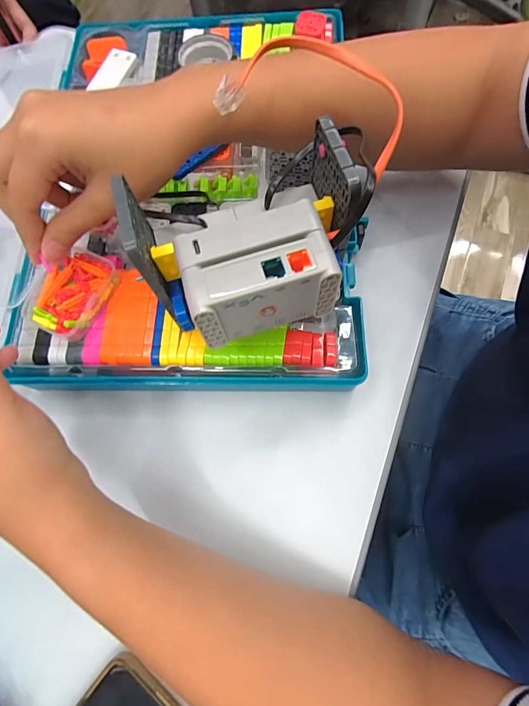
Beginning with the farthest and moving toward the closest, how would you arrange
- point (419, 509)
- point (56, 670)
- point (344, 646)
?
point (419, 509) > point (56, 670) > point (344, 646)

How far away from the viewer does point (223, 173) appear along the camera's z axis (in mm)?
313

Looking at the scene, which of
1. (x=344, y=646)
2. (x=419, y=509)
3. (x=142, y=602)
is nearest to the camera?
(x=142, y=602)

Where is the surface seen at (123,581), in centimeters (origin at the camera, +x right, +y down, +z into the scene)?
(-6.3, 10.3, 16.8)

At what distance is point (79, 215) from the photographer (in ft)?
0.739

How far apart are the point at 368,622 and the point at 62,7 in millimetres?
969

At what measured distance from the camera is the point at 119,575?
0.167m

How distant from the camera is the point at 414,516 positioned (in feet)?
1.271

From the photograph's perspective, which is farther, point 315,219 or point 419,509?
point 419,509

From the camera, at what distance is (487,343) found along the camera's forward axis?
0.422 meters

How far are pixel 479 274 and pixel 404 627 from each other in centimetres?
84.9

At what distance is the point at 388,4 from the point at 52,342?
161.3 cm

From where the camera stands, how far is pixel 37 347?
265 mm

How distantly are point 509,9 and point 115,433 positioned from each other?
5.192 ft

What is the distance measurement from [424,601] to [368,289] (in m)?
0.307

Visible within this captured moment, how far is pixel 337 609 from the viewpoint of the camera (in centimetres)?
22.0

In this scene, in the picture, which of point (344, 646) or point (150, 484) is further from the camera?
point (150, 484)

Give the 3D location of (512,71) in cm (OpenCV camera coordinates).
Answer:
(15.5, -17.6, 23.7)

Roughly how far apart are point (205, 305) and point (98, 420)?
166 mm

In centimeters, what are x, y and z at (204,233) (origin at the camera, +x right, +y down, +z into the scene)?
(-3.0, -6.0, 18.7)

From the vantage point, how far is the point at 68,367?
0.851ft

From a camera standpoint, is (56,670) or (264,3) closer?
(56,670)

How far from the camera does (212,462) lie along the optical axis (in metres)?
0.273
